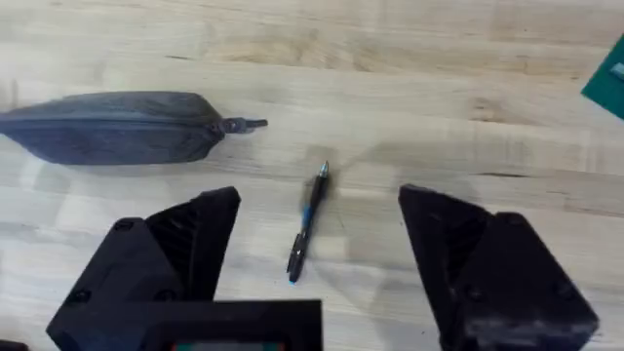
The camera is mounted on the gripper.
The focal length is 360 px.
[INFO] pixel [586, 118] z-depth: 390 millimetres
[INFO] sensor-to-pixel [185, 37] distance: 432 millimetres
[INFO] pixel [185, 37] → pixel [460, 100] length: 333 millimetres
